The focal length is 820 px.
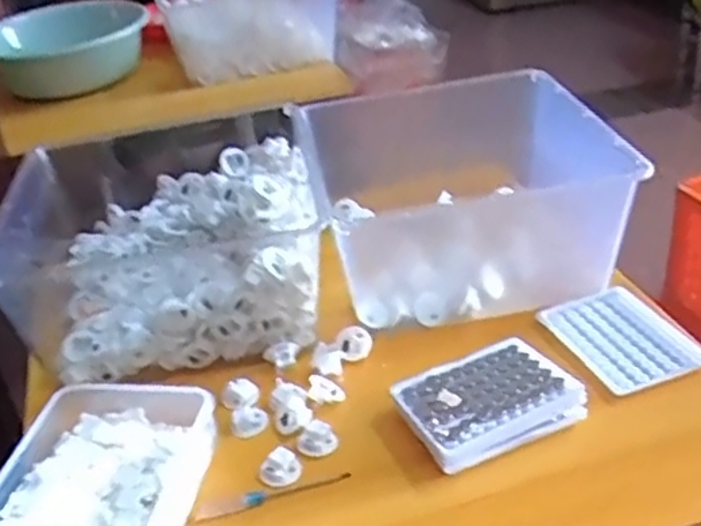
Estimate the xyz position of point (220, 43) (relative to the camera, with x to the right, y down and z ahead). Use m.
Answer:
(-0.188, -0.317, 1.180)

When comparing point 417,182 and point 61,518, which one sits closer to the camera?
point 61,518

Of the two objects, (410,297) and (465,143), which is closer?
(410,297)

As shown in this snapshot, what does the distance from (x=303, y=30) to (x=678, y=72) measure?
3.840 feet

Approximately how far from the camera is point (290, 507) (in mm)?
616

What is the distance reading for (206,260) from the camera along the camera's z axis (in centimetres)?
81.2

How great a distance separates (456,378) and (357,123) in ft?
1.12

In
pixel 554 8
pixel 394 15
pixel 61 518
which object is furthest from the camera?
pixel 554 8

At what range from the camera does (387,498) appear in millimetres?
613

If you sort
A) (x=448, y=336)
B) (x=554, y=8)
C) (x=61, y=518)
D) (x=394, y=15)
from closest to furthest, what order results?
(x=61, y=518), (x=448, y=336), (x=394, y=15), (x=554, y=8)

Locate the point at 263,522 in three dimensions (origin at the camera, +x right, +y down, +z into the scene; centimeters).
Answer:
(-6.4, 19.2, 60.4)

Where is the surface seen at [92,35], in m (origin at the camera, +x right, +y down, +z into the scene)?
(-0.416, -0.366, 1.312)

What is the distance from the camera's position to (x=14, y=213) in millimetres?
780

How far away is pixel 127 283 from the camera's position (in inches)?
31.95

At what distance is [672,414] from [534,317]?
0.509ft

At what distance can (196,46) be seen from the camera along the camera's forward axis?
1195 mm

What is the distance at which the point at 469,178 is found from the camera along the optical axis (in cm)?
98.0

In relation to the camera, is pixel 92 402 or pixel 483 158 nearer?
pixel 92 402

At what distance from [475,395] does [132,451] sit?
11.00 inches

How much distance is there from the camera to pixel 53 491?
624 mm

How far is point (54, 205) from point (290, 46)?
523mm

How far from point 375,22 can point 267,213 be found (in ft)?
2.79

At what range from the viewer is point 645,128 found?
1864 millimetres
